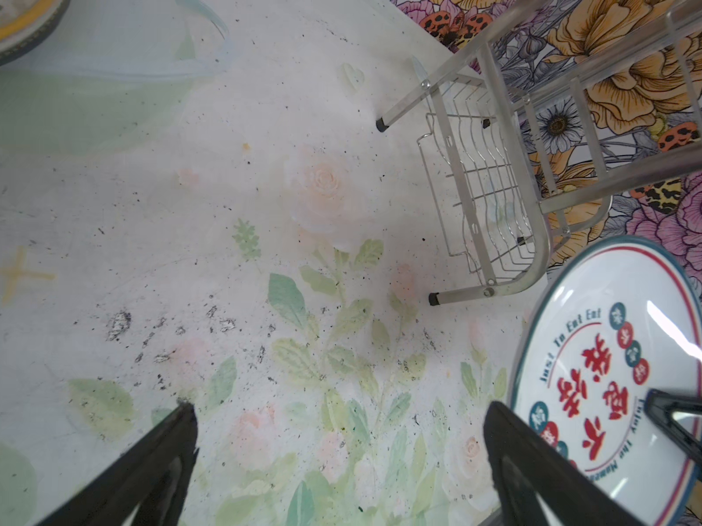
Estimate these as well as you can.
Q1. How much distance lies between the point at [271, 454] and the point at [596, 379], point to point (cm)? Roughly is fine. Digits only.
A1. 24

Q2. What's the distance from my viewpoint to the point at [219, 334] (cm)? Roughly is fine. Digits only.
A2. 23

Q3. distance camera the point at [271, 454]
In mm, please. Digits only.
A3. 241

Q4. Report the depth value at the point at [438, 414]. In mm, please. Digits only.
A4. 370

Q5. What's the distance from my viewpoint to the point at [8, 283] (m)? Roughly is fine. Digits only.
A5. 0.17

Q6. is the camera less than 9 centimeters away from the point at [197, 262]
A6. no

